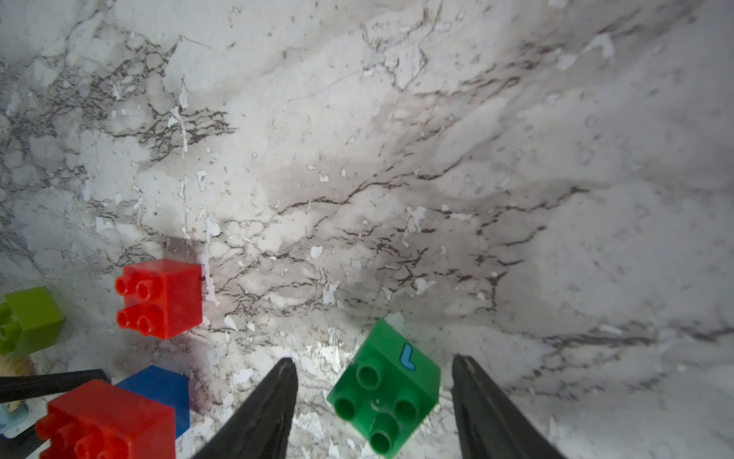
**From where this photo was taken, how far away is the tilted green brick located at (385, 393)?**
~8.7 cm

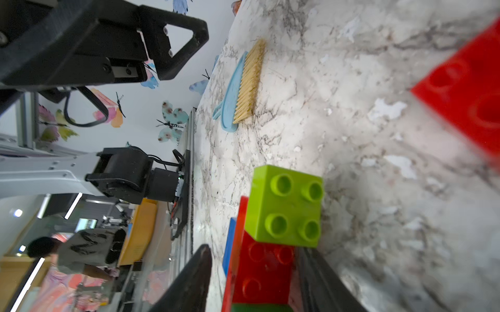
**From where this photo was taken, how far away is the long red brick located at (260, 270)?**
~8.7 cm

